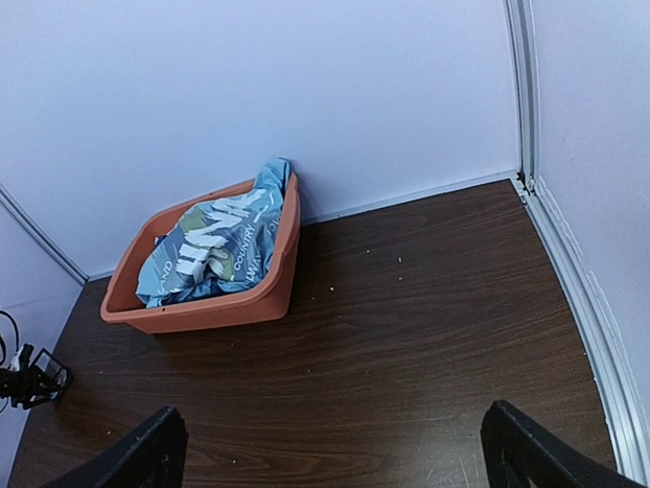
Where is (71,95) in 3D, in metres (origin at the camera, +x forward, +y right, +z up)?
(0.525, -0.494, 0.286)

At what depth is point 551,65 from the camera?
1.188 feet

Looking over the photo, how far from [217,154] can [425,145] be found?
1.209 ft

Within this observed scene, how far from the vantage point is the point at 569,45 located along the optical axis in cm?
29.6

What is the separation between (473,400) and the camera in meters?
0.349

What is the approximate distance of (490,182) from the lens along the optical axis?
570 mm

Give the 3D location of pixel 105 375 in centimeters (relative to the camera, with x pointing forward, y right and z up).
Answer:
(58.4, -44.2, -26.5)

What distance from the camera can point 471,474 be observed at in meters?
0.292

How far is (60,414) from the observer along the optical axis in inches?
21.67

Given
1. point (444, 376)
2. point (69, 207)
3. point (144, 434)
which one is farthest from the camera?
point (69, 207)

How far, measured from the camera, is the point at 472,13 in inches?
15.91

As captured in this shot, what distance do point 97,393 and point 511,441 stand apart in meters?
0.737

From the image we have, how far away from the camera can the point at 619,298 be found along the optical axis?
0.316 m

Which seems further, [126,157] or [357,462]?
[126,157]

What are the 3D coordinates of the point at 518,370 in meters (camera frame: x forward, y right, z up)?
(0.350, 0.223, -0.147)

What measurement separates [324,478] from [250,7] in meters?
0.626

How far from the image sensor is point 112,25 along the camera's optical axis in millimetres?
438

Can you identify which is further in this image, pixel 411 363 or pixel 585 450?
pixel 411 363

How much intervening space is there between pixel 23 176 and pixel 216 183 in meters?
0.556

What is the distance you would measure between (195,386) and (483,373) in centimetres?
41.5

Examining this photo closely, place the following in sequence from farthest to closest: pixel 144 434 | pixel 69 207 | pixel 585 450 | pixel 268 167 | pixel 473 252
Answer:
pixel 69 207 → pixel 268 167 → pixel 473 252 → pixel 585 450 → pixel 144 434

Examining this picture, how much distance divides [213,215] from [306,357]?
27.7cm

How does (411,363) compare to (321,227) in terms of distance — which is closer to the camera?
(411,363)
